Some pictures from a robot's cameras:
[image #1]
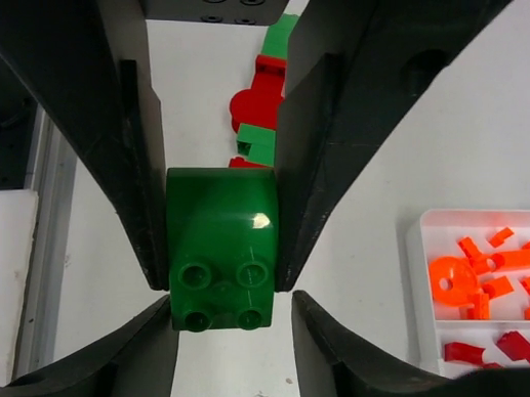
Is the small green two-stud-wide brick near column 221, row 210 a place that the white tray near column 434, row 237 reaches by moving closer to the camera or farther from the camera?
Closer.
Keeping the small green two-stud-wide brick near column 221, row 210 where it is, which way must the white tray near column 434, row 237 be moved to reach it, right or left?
Left.
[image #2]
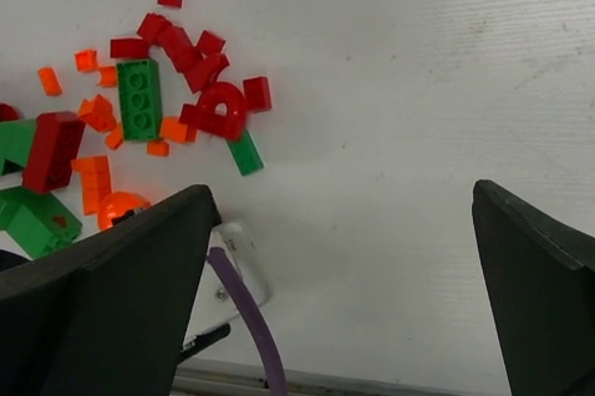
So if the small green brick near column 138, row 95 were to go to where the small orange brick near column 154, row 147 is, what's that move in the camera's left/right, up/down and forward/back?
Right: 1.3 centimetres / down: 4.2 centimetres / forward: 0.0 centimetres.
